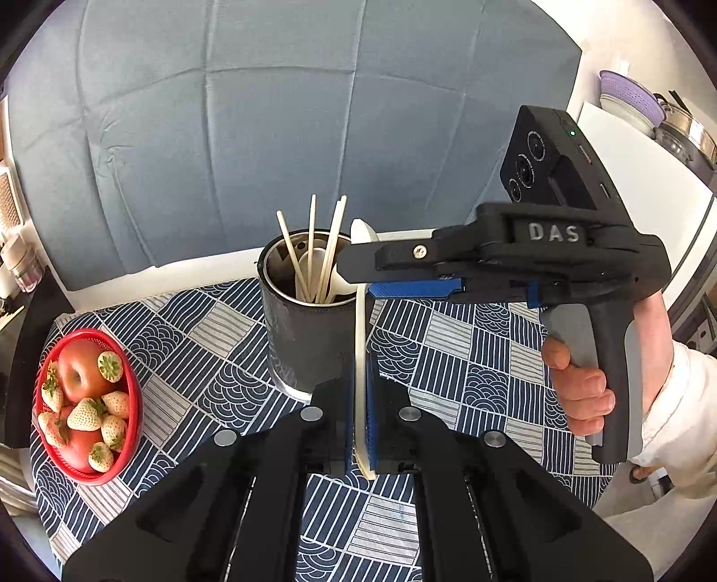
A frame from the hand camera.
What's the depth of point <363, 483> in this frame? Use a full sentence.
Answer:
Point <363, 483> lies at roughly 0.240m from the camera.
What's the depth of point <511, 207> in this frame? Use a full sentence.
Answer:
Point <511, 207> lies at roughly 0.076m from the camera.
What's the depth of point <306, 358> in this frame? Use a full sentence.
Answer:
Point <306, 358> lies at roughly 0.242m from the camera.
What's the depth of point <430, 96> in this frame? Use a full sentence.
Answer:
Point <430, 96> lies at roughly 0.359m from the camera.
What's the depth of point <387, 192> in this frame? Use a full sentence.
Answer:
Point <387, 192> lies at roughly 0.480m from the camera.
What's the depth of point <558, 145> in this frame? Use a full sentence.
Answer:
Point <558, 145> lies at roughly 0.092m from the camera.
